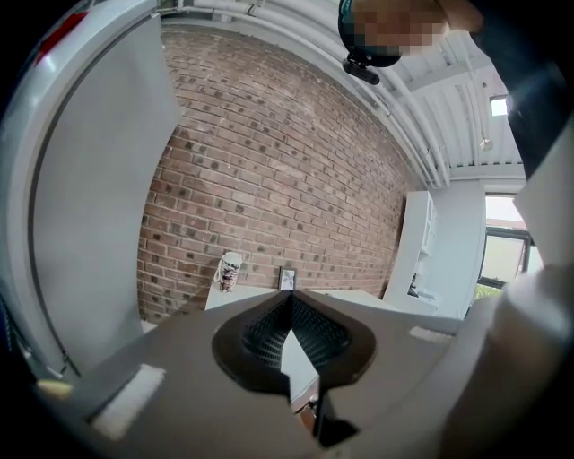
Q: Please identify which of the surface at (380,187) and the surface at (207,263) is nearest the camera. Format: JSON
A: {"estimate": "surface at (207,263)"}
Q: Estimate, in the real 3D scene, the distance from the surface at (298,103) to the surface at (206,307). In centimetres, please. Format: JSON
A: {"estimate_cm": 118.6}
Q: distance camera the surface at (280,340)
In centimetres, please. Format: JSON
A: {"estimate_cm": 8.7}
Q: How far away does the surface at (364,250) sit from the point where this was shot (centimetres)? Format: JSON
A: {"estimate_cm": 106.7}
